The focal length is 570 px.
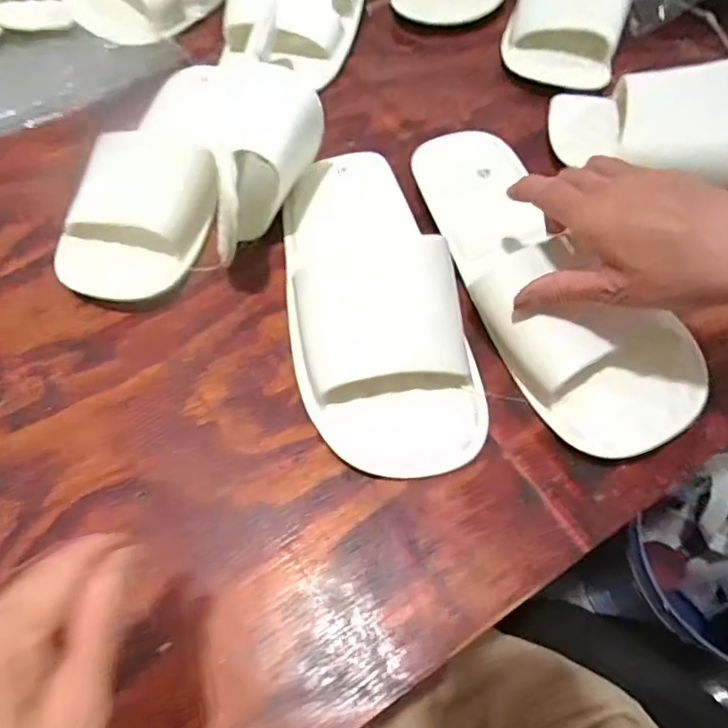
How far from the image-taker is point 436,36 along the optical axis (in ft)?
1.859

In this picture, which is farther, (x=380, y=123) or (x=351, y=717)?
(x=380, y=123)

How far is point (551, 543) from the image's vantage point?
327mm

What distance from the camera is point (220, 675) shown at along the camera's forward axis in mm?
303

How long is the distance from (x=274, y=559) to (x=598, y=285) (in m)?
0.236

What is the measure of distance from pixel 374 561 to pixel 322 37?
1.482 ft

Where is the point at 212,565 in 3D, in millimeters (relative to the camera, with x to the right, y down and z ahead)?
(-88, 116, 330)

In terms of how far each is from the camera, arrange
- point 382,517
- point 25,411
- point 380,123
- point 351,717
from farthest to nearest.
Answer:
point 380,123 → point 25,411 → point 382,517 → point 351,717

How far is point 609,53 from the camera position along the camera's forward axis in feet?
1.644

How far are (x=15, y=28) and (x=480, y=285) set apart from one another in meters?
0.559

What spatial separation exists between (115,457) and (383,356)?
183mm

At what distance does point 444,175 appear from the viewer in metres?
0.437

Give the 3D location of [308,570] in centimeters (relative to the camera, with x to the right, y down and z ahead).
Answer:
(-3.2, 11.7, 32.6)

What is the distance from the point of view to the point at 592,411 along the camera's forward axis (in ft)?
1.156

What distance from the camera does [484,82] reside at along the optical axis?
0.526m

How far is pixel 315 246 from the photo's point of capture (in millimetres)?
423

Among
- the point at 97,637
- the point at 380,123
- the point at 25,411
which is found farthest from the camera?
the point at 380,123

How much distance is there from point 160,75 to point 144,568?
0.444 metres

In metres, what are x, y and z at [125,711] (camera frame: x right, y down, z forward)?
(-0.122, 0.178, 0.292)

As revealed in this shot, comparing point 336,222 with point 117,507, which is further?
point 336,222

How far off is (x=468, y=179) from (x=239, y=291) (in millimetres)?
193

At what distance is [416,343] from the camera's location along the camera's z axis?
0.352 metres
